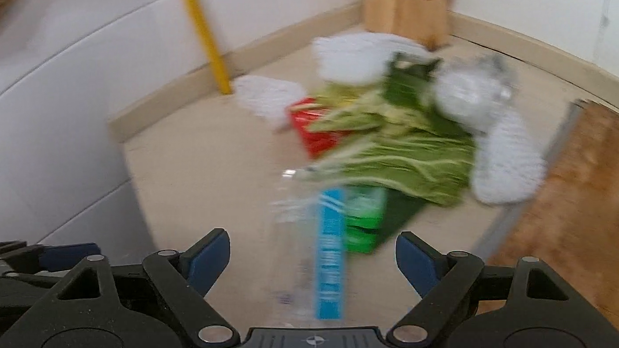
1. Tell me the distance between the blue label near (329, 247) and the knife block near (398, 8). (in millimeters)
411 mm
2. What does the blue label near (329, 247) measure across? (in millimeters)
20 mm
3. Give me the range from the camera to the blue label near (329, 247). (in millimeters)
240 mm
4. Looking at this photo, what's the depth of the wooden cutting board near (596, 221)? (in millimeters)
200 mm
